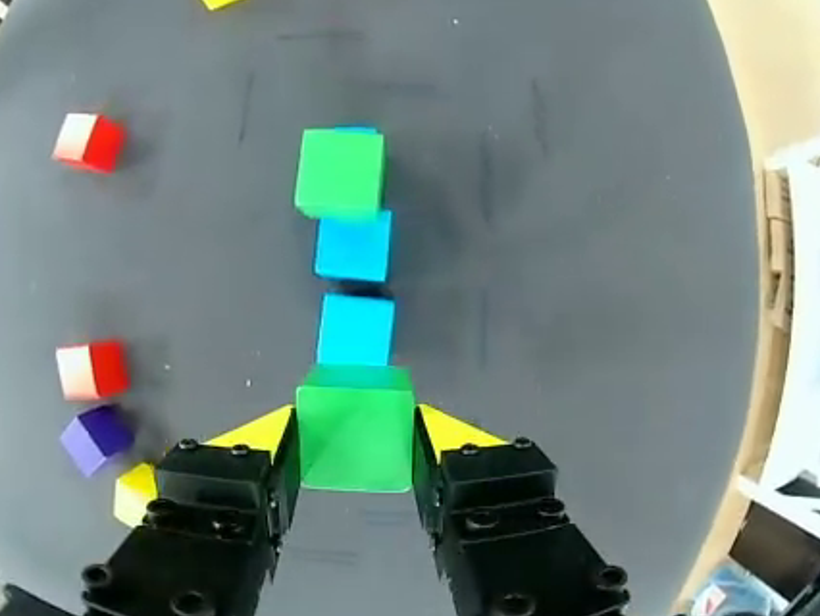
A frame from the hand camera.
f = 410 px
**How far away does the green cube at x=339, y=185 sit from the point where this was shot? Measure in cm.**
Approximately 14.3 cm.

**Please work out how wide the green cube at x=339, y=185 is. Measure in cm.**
Approximately 3.0 cm.

